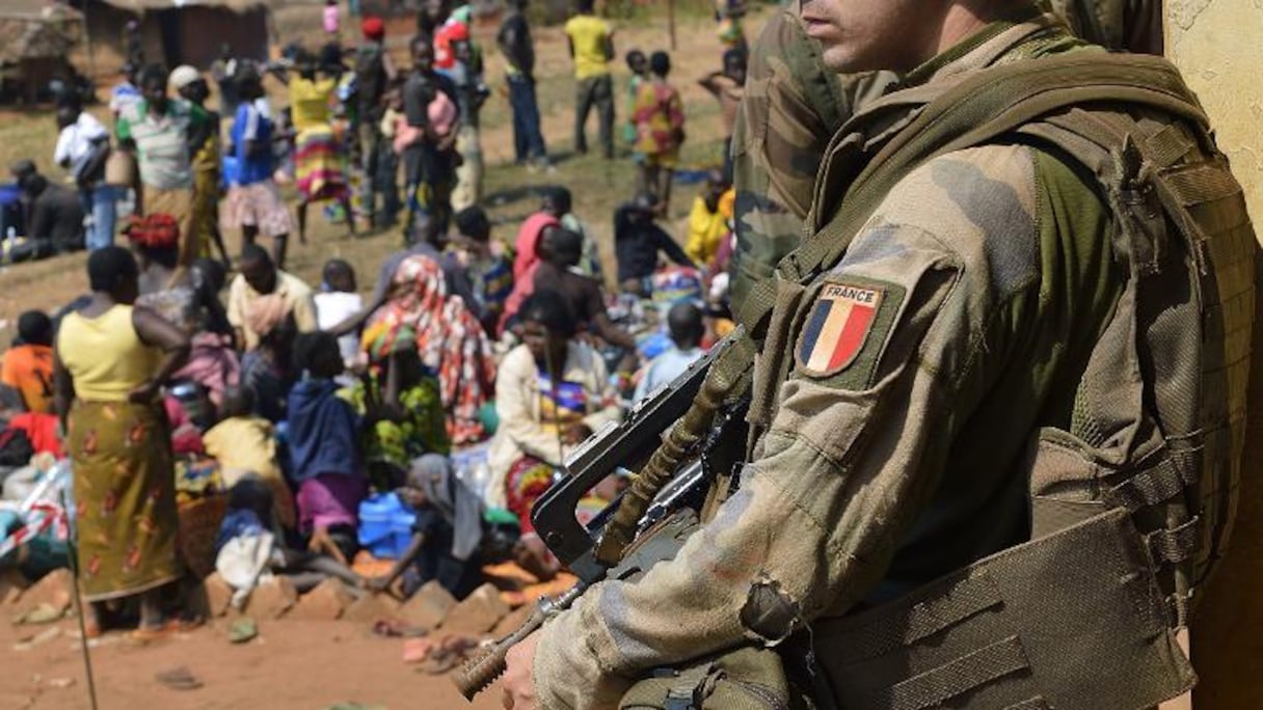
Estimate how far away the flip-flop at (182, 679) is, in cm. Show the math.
Edge pixels: (156, 680), (200, 680)
Physical span ≈ 16.1 cm
Span in pixels = 200 - 156 = 44 px
Focal length ≈ 1960 px
Depth = focal length * physical span / span in pixels = 1960 * 16.1 / 44 = 717.2 cm
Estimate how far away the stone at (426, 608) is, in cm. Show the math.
Edge pixels: (409, 625), (445, 588)
Physical span ≈ 19.2 cm
Span in pixels = sqrt((445 - 409)^2 + (625 - 588)^2) = 52 px
Depth = focal length * physical span / span in pixels = 1960 * 19.2 / 52 = 723.7 cm
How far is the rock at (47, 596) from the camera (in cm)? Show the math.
Edge pixels: (16, 603), (71, 603)
Physical span ≈ 22.3 cm
Span in pixels = 71 - 16 = 55 px
Depth = focal length * physical span / span in pixels = 1960 * 22.3 / 55 = 794.7 cm
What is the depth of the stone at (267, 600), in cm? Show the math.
Edge pixels: (247, 600), (297, 600)
Physical span ≈ 19.2 cm
Span in pixels = 297 - 247 = 50 px
Depth = focal length * physical span / span in pixels = 1960 * 19.2 / 50 = 752.6 cm
